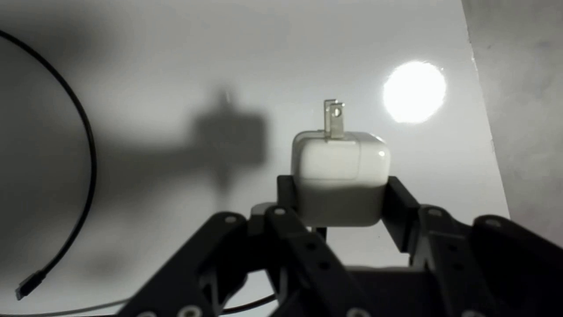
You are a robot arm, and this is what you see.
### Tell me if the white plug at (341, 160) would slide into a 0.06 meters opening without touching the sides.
Yep

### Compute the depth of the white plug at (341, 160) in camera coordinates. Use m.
0.150 meters

